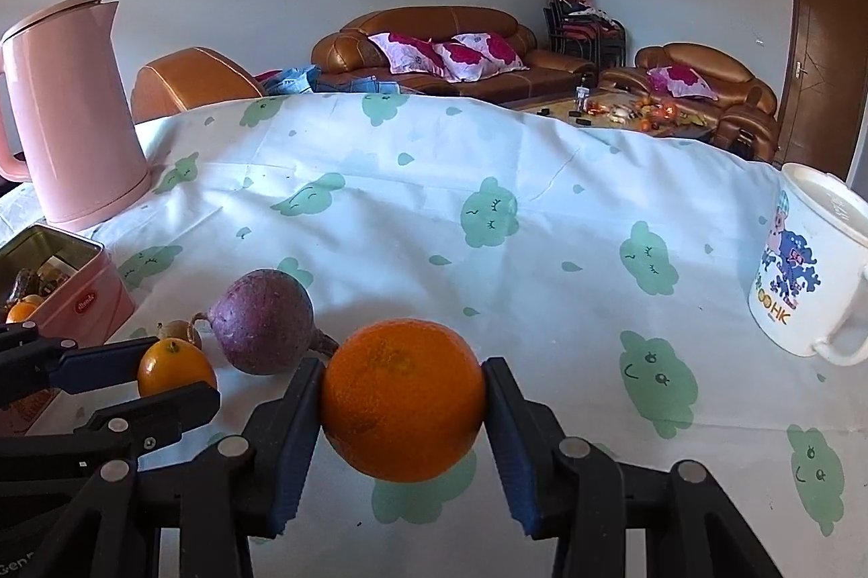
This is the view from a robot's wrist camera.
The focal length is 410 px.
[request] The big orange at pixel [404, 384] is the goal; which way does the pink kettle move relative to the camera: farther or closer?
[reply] Closer.
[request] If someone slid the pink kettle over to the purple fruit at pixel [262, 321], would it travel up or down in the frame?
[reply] Down.
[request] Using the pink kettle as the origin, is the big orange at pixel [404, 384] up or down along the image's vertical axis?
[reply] Down.
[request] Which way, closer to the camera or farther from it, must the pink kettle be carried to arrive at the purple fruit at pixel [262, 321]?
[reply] Closer.
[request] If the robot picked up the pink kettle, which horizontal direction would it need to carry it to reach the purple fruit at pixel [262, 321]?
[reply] Right.
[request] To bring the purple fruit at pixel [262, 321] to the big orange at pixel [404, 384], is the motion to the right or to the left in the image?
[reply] Right.
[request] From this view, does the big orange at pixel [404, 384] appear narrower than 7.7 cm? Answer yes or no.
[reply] Yes.
